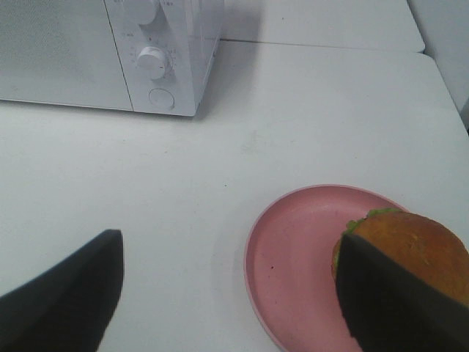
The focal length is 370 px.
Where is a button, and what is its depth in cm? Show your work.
Location: (162, 98)
Opposite edges: (149, 99), (174, 99)
Size in pixels = 174 − 149 = 25 px
Actual size ≈ 3.5 cm
Distance from the camera = focal length × actual size ÷ size in pixels = 370 × 3.5 ÷ 25 = 51.8 cm
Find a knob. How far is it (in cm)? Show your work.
Location: (152, 59)
Opposite edges: (145, 70), (164, 51)
Size in pixels = √((164 − 145)² + (70 − 51)²) = 27 px
Actual size ≈ 3.3 cm
Distance from the camera = focal length × actual size ÷ size in pixels = 370 × 3.3 ÷ 27 = 45.2 cm
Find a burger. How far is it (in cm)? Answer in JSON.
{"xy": [418, 242], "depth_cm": 29.8}
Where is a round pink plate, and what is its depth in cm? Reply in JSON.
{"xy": [294, 236], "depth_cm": 40.8}
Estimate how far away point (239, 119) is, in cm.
54.8
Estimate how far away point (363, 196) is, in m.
0.428
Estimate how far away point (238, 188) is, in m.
0.462
